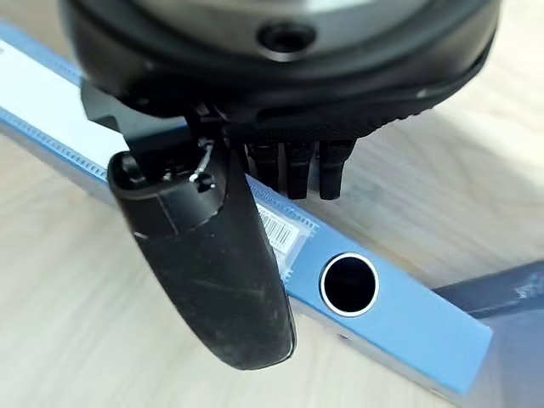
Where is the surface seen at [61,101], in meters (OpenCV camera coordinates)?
(-0.084, -0.044, 0.102)

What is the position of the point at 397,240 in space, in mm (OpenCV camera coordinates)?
(93, 21, 189)

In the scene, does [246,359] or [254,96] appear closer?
[254,96]

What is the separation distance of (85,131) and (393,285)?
0.140 meters

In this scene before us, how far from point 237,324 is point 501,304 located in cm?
18.1

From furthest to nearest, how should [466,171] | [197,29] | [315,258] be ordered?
[466,171]
[315,258]
[197,29]

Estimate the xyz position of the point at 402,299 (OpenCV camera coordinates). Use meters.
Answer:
(0.056, 0.037, 0.109)

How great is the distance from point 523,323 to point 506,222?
68 mm

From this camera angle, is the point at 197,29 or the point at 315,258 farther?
the point at 315,258

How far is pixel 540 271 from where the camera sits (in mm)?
152

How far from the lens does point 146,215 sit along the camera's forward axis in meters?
0.055

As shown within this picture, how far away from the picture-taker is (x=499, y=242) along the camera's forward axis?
0.160 meters

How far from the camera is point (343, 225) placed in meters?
0.196

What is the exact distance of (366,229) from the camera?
19.1 cm

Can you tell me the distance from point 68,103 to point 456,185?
19.0cm

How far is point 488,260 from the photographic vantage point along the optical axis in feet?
0.568

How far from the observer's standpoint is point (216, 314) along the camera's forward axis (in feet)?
0.227

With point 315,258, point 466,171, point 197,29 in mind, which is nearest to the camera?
point 197,29

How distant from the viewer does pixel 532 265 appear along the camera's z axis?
0.159 metres

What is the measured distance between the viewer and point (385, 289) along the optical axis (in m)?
0.108

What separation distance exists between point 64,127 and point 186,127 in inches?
3.15

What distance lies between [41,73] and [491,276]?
0.914ft
